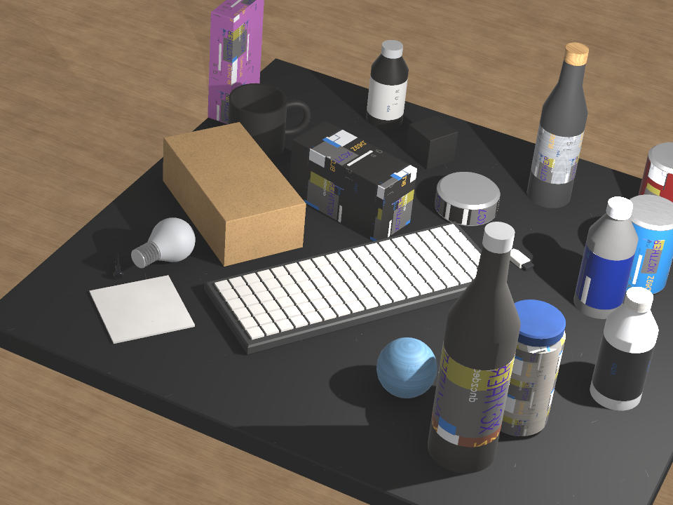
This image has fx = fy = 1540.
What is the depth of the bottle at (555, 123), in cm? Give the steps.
Actual size ~ 6.0 cm
Edges: (539, 120), (584, 129)
Apparent size = sqrt((584 - 539)**2 + (129 - 120)**2) = 46 px
Depth = focal length * actual size / apparent size = 1540 * 6.0 / 46 = 200.9 cm
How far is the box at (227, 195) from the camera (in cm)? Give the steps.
Actual size ~ 12.9 cm
Edges: (192, 221), (273, 163)
Apparent size = sqrt((273 - 192)**2 + (221 - 163)**2) = 100 px
Depth = focal length * actual size / apparent size = 1540 * 12.9 / 100 = 198.7 cm
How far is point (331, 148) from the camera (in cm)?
200.5
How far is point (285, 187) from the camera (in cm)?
195.7
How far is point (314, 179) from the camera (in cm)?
202.0
